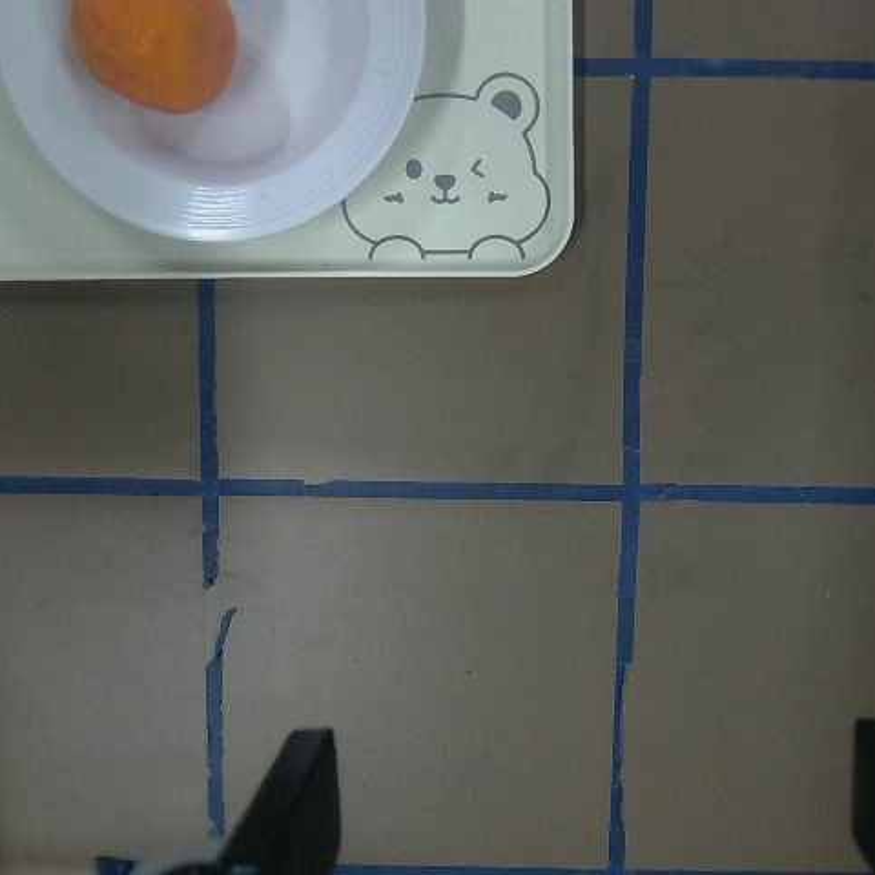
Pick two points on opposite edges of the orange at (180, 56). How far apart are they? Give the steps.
Real size ≈ 7.5 cm
Edges: (81, 56), (236, 56)
Size in pixels = 236 - 81 = 155 px
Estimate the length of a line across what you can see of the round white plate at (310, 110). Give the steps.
Real size ≈ 21.1 cm
Edges: (22, 120), (403, 120)
Size in pixels = 403 - 22 = 381 px
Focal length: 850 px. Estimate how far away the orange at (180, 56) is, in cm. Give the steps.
Depth = focal length * real size / size in pixels = 850 * 7.5 / 155 = 41.1 cm
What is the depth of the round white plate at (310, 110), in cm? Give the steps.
Depth = focal length * real size / size in pixels = 850 * 21.1 / 381 = 47.1 cm
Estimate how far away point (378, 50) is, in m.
0.466
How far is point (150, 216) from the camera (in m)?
0.475
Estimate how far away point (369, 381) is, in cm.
48.6
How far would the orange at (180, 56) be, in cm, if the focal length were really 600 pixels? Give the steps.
Depth = focal length * real size / size in pixels = 600 * 7.5 / 155 = 29.0 cm
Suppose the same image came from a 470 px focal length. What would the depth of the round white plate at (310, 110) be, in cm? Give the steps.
Depth = focal length * real size / size in pixels = 470 * 21.1 / 381 = 26.0 cm
